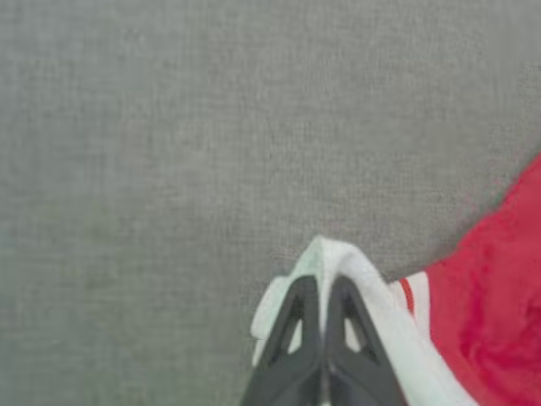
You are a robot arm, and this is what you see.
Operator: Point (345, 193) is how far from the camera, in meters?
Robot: around 0.189 m
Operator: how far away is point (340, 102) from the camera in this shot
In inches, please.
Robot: around 7.8 in
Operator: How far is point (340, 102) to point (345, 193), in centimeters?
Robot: around 4.0 cm
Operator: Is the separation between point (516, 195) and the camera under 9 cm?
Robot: nope
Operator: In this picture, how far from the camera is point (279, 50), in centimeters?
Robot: around 20.1 cm
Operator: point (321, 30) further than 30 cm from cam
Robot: nope
